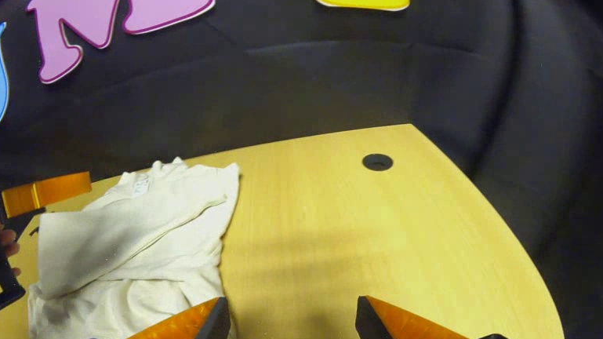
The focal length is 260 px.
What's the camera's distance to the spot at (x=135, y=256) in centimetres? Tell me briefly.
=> 28.3 centimetres or so.
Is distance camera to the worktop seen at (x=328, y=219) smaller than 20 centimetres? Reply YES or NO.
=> NO
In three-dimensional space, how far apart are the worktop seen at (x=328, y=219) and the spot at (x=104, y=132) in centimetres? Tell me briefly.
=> Straight line: 49.4 centimetres.
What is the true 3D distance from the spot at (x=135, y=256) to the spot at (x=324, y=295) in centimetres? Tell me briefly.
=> 27.0 centimetres
